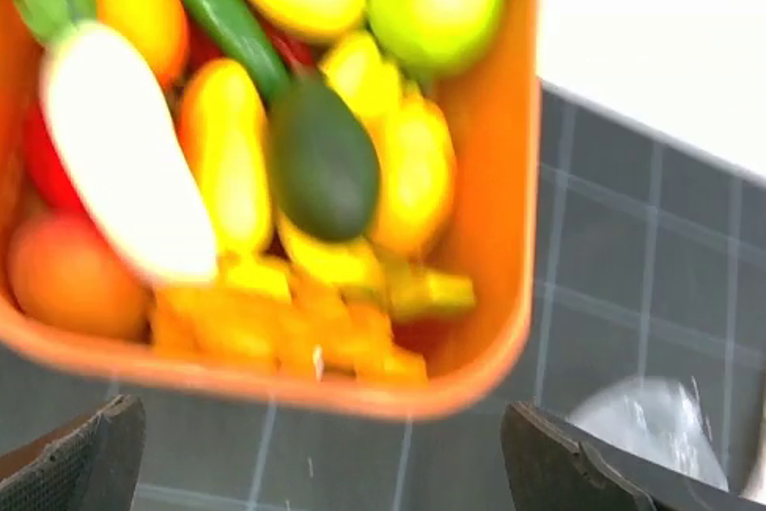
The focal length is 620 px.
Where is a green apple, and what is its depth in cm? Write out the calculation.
Pixel: (438, 8)
Edge pixels: (368, 21), (499, 21)
Size in pixels = 499 - 368 = 131 px
Physical size: about 7.6 cm
Depth = focal length * physical size / size in pixels = 620 * 7.6 / 131 = 36.0 cm
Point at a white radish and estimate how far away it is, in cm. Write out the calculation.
Pixel: (123, 150)
Edge pixels: (72, 27), (170, 284)
Size in pixels = sqrt((170 - 72)^2 + (284 - 27)^2) = 275 px
Physical size: about 12.0 cm
Depth = focal length * physical size / size in pixels = 620 * 12.0 / 275 = 27.1 cm
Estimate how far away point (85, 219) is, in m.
0.310
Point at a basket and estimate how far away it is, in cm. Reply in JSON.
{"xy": [493, 362], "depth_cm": 29.4}
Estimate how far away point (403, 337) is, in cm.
37.3
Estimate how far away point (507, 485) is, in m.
0.476
